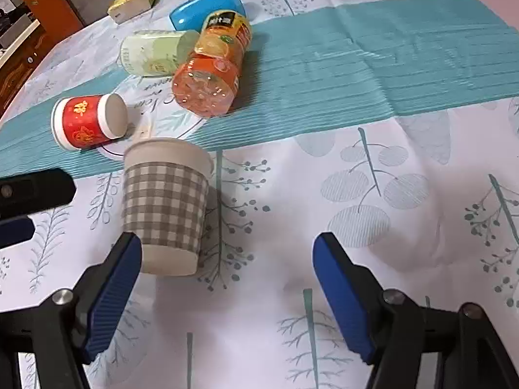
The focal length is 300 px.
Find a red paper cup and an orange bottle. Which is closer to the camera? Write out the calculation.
Red paper cup: pixel (86, 122), depth: about 30.9 cm
Orange bottle: pixel (205, 84), depth: about 27.0 cm
Compare the depths: 27.0 < 30.9
Closer to the camera: orange bottle
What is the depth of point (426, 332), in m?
0.06
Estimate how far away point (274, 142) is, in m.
0.26
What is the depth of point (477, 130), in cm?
18.8
